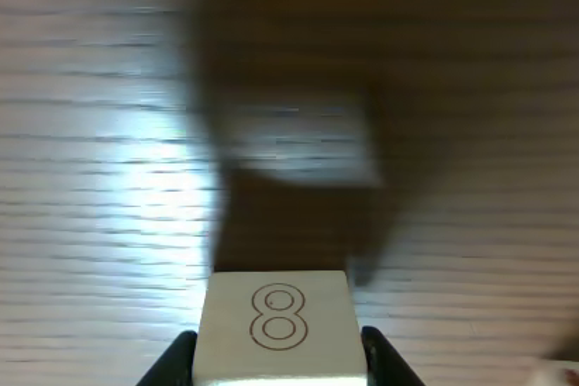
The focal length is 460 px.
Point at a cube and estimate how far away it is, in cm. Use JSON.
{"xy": [281, 362], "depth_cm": 7.7}
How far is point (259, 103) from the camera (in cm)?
8.4
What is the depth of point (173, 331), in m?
0.115
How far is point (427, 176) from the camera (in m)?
0.090
